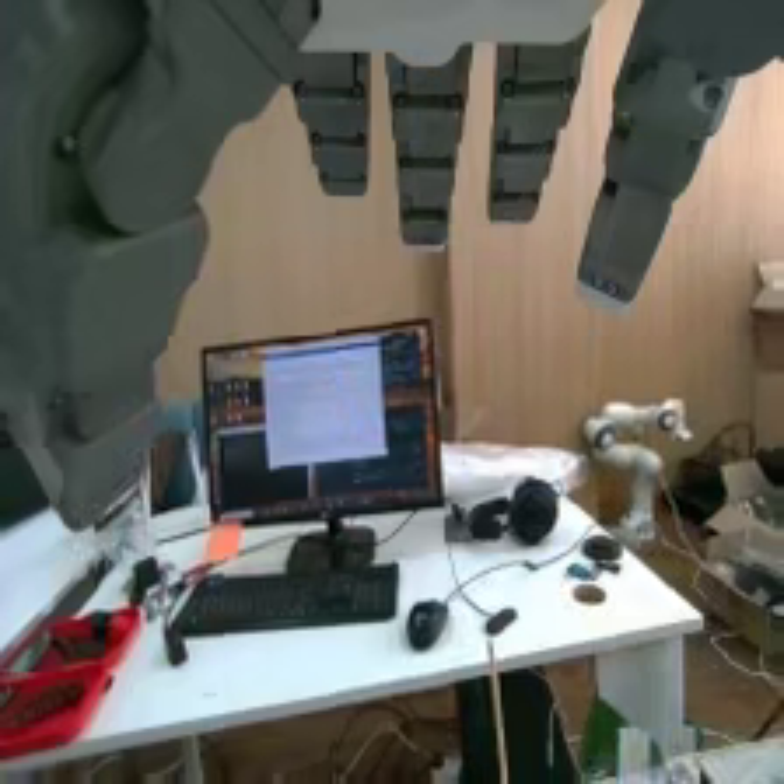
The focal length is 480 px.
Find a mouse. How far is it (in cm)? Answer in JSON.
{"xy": [425, 617], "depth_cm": 83.1}
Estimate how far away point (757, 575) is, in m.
1.93
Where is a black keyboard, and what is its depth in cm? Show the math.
Pixel: (215, 607)
Edge pixels: (182, 607), (398, 590)
Span in pixels = √((398 - 182)² + (607 - 590)²) = 217 px
Real span ≈ 44.4 cm
Depth = focal length × real span / span in pixels = 480 × 44.4 / 217 = 98.2 cm
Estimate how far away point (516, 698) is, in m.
1.06
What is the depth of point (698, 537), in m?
2.74
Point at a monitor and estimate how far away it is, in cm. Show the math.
Pixel: (334, 428)
Edge pixels: (207, 458), (438, 439)
Span in pixels = √((438 - 207)² + (458 - 439)²) = 232 px
Real span ≈ 53.6 cm
Depth = focal length × real span / span in pixels = 480 × 53.6 / 232 = 110.9 cm
